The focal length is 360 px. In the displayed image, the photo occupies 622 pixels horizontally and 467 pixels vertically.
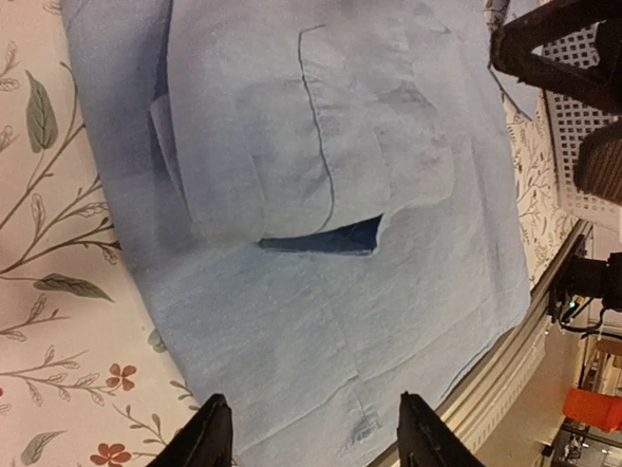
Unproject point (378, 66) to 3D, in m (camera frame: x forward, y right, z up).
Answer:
(0.166, 0.034, 0.084)

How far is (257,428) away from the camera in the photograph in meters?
0.18

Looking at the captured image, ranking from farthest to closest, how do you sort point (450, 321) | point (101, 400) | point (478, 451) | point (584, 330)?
1. point (584, 330)
2. point (478, 451)
3. point (450, 321)
4. point (101, 400)

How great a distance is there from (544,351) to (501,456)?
0.572 ft

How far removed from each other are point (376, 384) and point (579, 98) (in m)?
0.20

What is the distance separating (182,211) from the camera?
0.492 ft

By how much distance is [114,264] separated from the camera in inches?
5.34

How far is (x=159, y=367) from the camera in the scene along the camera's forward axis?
5.87 inches

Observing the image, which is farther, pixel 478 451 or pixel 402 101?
pixel 478 451

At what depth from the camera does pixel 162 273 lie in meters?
0.15

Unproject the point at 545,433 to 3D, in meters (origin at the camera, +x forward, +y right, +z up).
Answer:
(0.576, 0.500, -0.431)

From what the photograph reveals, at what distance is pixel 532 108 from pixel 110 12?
0.40 m

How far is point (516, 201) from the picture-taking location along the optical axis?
34.2cm

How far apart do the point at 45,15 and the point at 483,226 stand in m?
0.33

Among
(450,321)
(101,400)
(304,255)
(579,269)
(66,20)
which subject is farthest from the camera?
(579,269)

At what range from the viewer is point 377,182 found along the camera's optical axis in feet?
0.42

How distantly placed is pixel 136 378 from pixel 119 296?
40 millimetres

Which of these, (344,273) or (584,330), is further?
(584,330)

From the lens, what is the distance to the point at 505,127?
0.31 meters

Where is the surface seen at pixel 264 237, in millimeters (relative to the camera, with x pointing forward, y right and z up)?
(118, -15, -1)

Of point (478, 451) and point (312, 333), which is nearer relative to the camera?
point (312, 333)

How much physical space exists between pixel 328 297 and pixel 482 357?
0.23m

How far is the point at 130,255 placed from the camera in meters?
0.14
